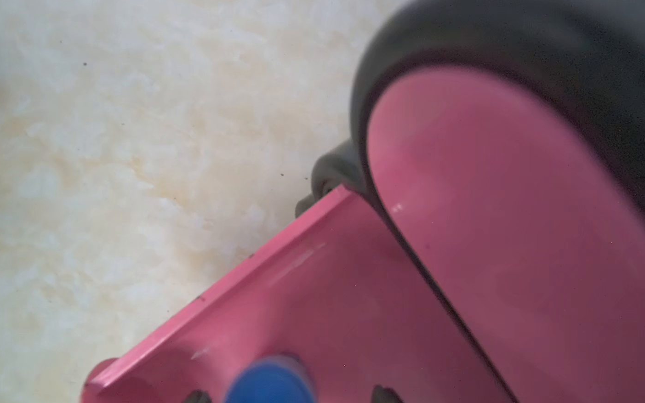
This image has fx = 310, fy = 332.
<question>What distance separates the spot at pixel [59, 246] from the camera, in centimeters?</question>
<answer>I'd estimate 18.0 centimeters.</answer>
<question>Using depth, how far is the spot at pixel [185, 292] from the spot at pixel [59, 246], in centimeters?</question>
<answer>I get 8.4 centimeters.</answer>
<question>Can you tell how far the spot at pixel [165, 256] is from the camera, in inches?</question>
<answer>I'd say 7.5 inches.</answer>
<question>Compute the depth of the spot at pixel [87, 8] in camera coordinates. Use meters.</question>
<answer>Depth: 0.219 meters.</answer>
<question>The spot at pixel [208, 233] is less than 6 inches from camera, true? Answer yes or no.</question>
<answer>No</answer>
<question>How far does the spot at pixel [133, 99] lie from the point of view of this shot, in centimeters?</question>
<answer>21.1 centimeters.</answer>
